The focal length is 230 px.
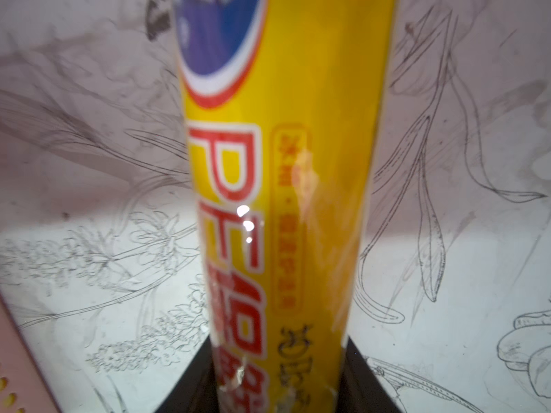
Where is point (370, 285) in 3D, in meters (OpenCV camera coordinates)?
(0.056, 0.043, 0.137)

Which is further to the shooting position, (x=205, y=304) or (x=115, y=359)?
(x=115, y=359)

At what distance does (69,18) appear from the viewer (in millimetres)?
128

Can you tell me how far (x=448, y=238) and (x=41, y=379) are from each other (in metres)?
0.34

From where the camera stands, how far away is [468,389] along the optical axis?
0.14 meters

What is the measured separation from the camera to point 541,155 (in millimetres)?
107

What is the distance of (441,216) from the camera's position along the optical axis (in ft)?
0.40

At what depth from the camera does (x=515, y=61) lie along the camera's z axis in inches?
3.93

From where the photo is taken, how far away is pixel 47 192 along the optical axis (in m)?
0.16

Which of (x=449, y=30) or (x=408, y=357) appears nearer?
(x=449, y=30)

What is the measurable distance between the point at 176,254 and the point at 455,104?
17.4 centimetres

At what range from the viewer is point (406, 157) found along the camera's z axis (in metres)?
0.12

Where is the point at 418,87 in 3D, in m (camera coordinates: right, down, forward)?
(0.068, -0.053, 0.108)

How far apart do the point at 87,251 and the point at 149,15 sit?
0.487 feet

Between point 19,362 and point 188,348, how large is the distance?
0.505ft

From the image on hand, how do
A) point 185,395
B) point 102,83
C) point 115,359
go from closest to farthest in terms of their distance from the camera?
point 185,395, point 102,83, point 115,359

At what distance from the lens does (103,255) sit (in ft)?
0.54

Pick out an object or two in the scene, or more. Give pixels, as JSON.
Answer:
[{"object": "roll", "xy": [285, 179]}]
